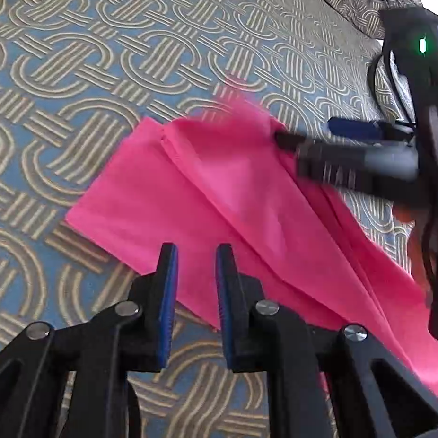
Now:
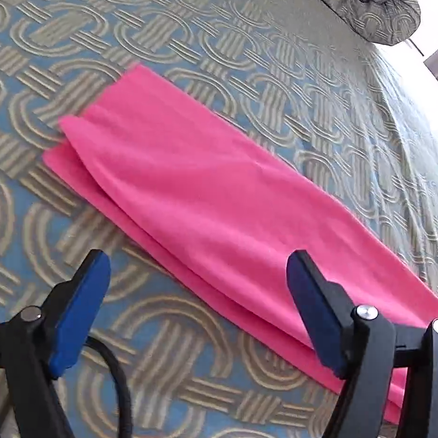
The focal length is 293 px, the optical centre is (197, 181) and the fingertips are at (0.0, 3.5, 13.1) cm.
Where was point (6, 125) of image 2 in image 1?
[21, 182]
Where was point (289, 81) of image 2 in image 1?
[301, 97]
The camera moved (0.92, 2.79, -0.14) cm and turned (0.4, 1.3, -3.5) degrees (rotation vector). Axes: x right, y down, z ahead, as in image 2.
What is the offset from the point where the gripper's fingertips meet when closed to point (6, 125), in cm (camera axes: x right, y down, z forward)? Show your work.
Match in image 1: (21, 182)
Lens distortion: too large to triangulate
Depth by eye ≈ 14.0 cm
Right of the camera ≈ -10.9 cm
Down from the camera ≈ -3.2 cm
Offset = (right, down, depth) − fingertips = (-10.9, -3.2, 14.0) − (0.0, 3.5, 13.1) = (-10.9, -6.7, 0.9) cm
Between the fingers? no
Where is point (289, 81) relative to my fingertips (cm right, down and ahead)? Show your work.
Match in image 1: (301, 97)
Lens distortion: too large to triangulate
Depth by eye ≈ 29.5 cm
Right of the camera ≈ 10.1 cm
Down from the camera ≈ -10.9 cm
Offset = (right, down, depth) − fingertips = (10.1, -10.9, 29.5) − (0.0, 3.5, 13.1) = (10.1, -14.4, 16.4) cm
Between the fingers? no
